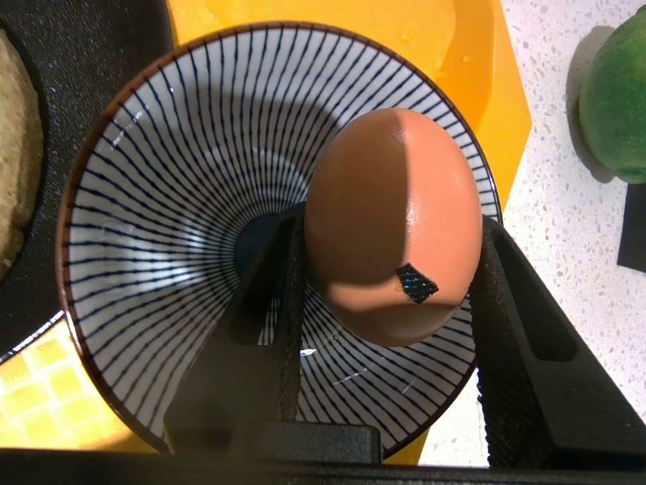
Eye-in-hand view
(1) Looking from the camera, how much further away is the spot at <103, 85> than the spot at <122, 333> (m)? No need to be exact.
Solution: Just about 0.03 meters.
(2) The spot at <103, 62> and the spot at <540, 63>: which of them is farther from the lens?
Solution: I think the spot at <540, 63>.
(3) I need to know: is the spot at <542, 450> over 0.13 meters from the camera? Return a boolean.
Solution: false
